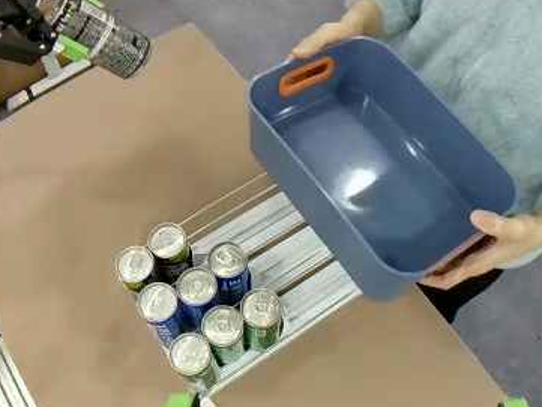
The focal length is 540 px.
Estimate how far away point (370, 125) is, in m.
0.691
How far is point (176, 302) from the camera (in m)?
0.647
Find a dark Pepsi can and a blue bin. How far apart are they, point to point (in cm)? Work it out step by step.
Dark Pepsi can: pixel (197, 290), depth ≈ 65.8 cm
Blue bin: pixel (377, 164), depth ≈ 67.0 cm
Gap across the image ≈ 27.4 cm
Depth gap = 67.0 - 65.8 = 1.2 cm
Distance = √(gap across the image² + depth gap²) = √(27.4² + 1.2²) = 27.4 cm
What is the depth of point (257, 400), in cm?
75.2
